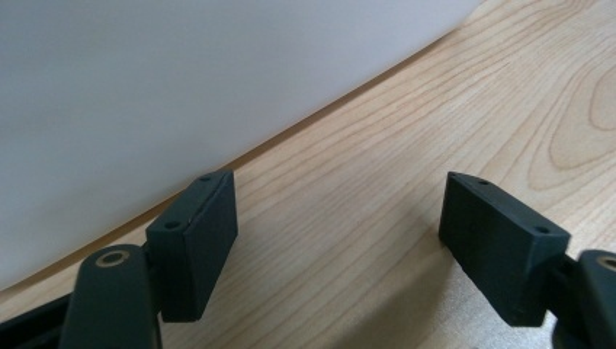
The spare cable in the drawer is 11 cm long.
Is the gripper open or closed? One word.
Open
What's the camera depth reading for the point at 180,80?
Maybe 73 millimeters.
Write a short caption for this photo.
A robot gripper is poised over a wood-grain surface beside a large, smooth, pale object.
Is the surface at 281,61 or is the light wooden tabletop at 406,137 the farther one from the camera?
The more distant is the light wooden tabletop at 406,137.
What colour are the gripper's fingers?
The gripper's fingers are black.
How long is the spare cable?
The spare cable is 11 cm long.
